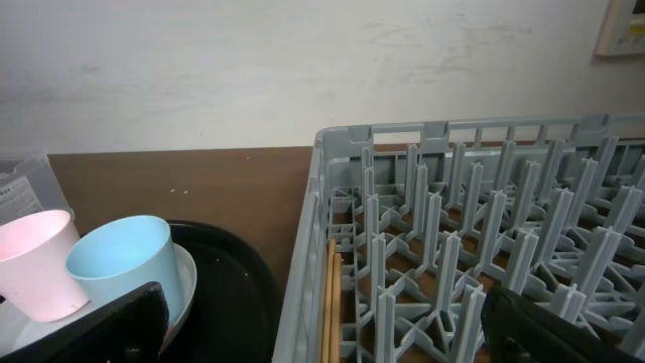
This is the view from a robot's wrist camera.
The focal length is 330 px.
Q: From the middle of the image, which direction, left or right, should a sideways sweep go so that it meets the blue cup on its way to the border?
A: Left.
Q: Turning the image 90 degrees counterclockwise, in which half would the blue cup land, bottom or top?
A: Bottom.
